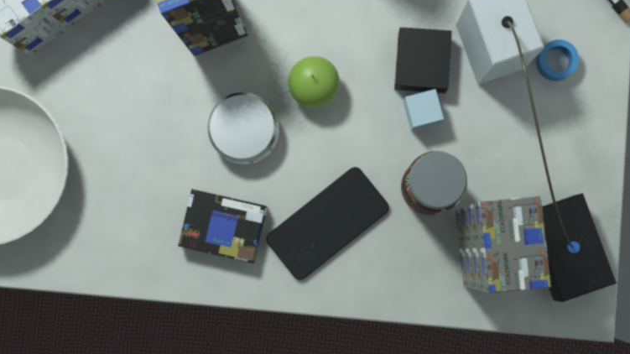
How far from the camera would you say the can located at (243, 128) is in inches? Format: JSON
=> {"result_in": 39.2}
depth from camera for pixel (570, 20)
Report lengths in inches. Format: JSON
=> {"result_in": 40.5}
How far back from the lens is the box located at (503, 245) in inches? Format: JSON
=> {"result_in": 32.6}
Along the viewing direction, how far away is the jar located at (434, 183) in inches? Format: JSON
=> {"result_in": 35.7}
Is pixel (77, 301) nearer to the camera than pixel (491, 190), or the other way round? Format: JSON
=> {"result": "pixel (491, 190)"}
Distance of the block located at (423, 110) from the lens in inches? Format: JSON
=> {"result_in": 38.8}
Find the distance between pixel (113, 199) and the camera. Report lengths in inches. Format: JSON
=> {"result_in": 40.5}
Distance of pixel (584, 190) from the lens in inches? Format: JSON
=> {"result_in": 39.7}
